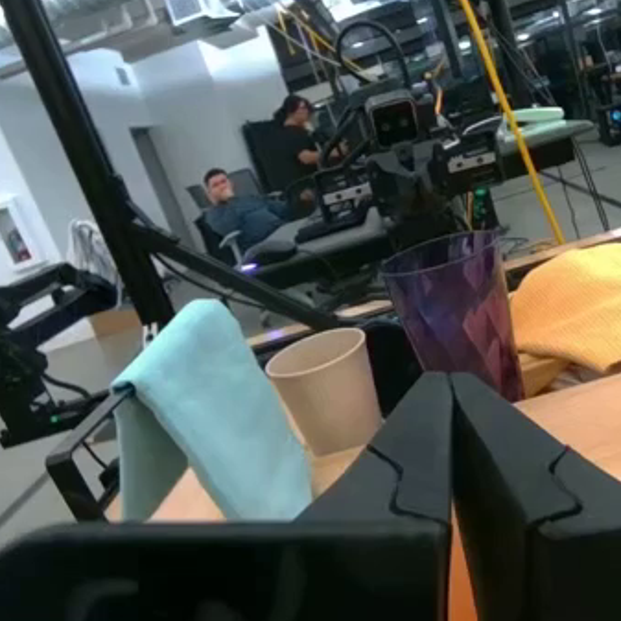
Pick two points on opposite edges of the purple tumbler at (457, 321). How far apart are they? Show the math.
True span ≈ 7.6 cm
Edge pixels: (405, 330), (509, 313)
Span in the image = √((509 - 405)² + (330 - 313)²) = 105 px
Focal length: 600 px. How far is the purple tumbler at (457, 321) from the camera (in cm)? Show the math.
Distance from the camera = focal length · true span / span in the image = 600 · 7.6 / 105 = 43.4 cm
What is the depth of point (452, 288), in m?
0.41
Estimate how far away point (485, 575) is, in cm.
8.1
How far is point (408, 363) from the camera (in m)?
0.59
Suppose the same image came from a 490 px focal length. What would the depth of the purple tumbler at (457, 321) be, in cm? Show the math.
Distance from the camera = focal length · true span / span in the image = 490 · 7.6 / 105 = 35.5 cm
